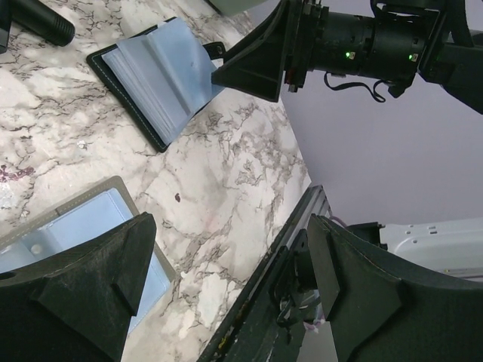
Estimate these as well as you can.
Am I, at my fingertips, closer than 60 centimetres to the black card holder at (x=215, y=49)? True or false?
True.
